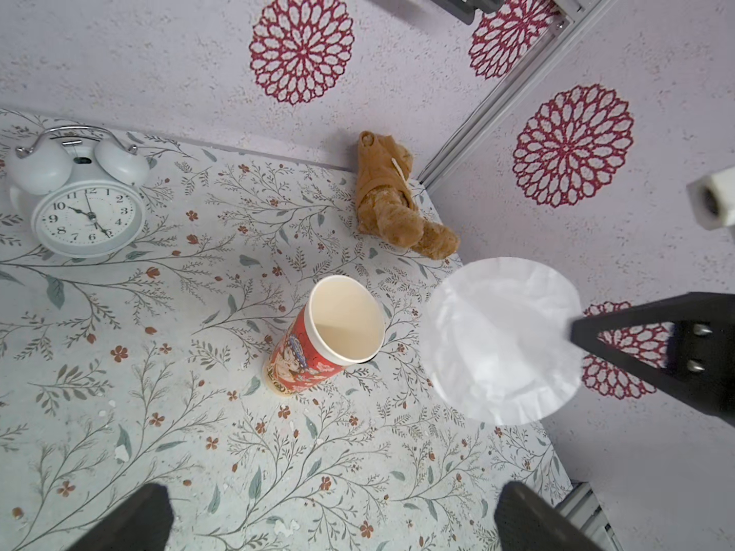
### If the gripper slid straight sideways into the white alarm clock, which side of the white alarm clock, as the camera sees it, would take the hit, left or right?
right

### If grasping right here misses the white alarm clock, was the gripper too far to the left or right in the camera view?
right

